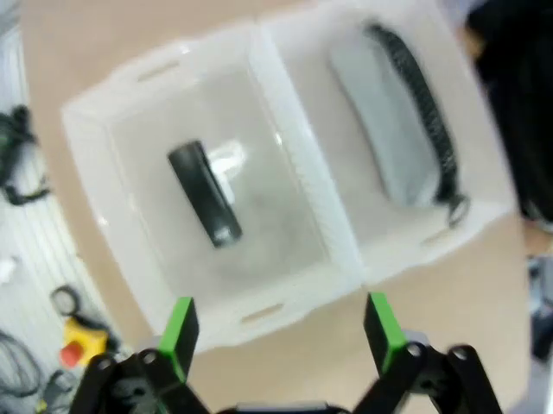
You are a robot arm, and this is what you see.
What's the minimum gripper opening that fits around the stapler at (205, 195)? Tell me briefly.
=> I'd put it at 3.4 centimetres.
How far away does the stapler at (205, 195) sit from the point where this was shot? Tell me briefly.
=> It's 30.2 centimetres away.
Report the longest visible dimension of the stapler at (205, 195). Tell me briefly.
=> around 11.2 centimetres
how far away is the pouch at (390, 121) from the camera in this shot
Tell me briefly.
=> It's roughly 30.2 centimetres from the lens.
